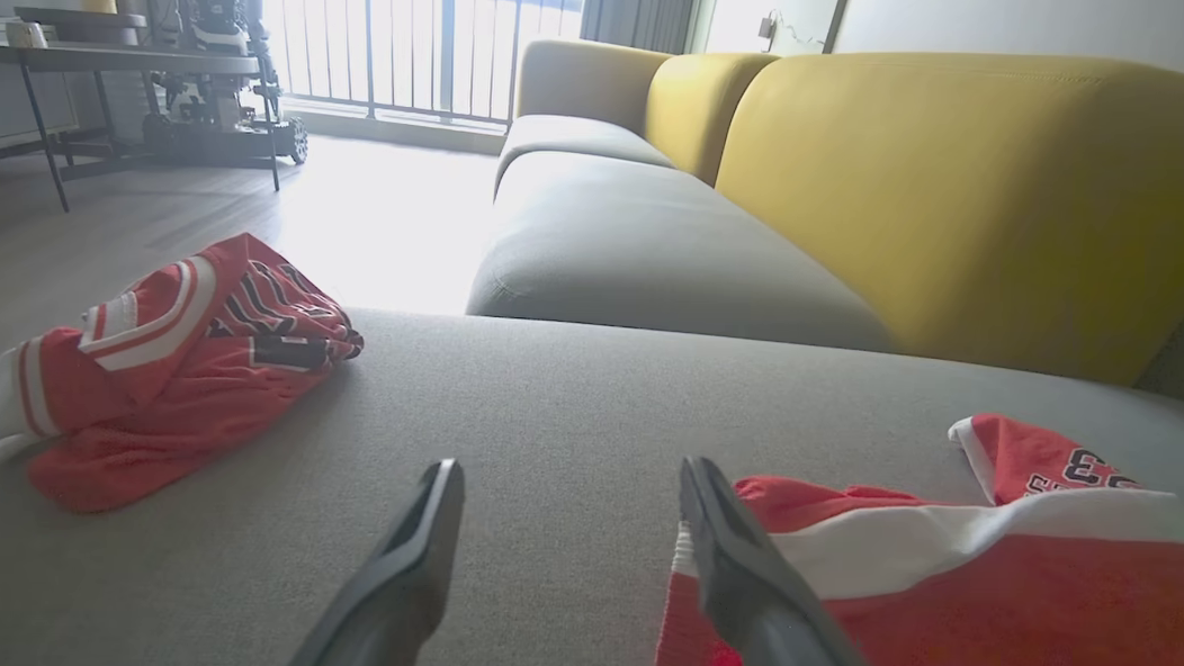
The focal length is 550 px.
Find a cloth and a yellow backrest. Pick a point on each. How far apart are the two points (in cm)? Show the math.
Cloth: at (160, 383), depth ≈ 27.3 cm
Yellow backrest: at (1015, 191), depth ≈ 59.0 cm
Difference across the image ≈ 73.7 cm
Depth difference = 59.0 - 27.3 = 31.7 cm
Straight-line distance = √(difference across the image² + depth difference²) = √(73.7² + 31.7²) = 80.2 cm
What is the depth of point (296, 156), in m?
2.500
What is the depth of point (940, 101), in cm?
71.7
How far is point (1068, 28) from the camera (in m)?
0.838
